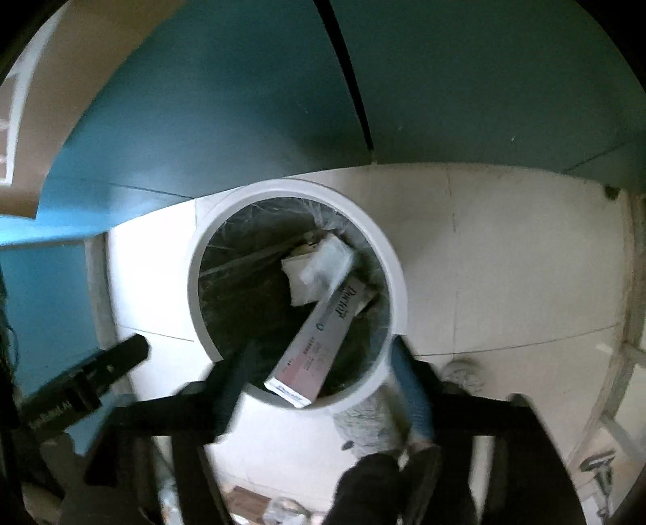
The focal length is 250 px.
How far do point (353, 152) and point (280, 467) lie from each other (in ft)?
2.881

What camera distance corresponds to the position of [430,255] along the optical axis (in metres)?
0.456

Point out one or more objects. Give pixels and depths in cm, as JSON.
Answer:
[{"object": "box", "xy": [319, 343], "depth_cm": 29.5}]

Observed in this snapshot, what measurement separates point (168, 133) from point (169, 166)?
12.1 centimetres

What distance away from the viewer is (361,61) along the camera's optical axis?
0.418ft

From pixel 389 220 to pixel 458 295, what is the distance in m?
0.205

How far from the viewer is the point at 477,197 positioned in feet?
1.352

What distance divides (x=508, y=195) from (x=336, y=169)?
0.367 metres

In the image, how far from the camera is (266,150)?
1.039ft

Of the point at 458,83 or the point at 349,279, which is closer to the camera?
the point at 458,83

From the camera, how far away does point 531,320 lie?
40.2 centimetres

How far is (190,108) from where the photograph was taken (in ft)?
0.536

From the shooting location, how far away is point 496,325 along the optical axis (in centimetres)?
42.9

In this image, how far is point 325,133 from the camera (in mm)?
272

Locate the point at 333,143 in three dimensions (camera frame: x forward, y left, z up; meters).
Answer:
(0.311, -0.015, 0.170)

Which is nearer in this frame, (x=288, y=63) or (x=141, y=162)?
(x=288, y=63)

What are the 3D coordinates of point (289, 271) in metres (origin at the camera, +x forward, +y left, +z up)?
(0.396, 0.052, -0.004)
